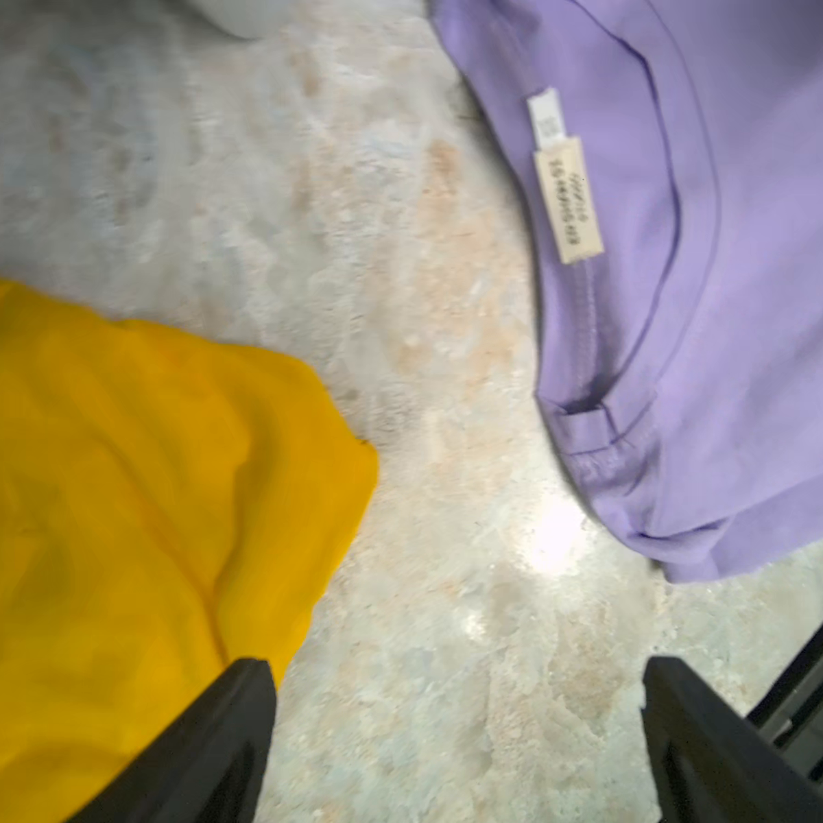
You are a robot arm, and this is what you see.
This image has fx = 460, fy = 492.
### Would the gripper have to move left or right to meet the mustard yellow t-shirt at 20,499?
left

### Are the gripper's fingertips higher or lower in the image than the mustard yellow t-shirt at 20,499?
lower

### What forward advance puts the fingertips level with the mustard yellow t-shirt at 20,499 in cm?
7.1

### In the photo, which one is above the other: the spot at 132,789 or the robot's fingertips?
the robot's fingertips

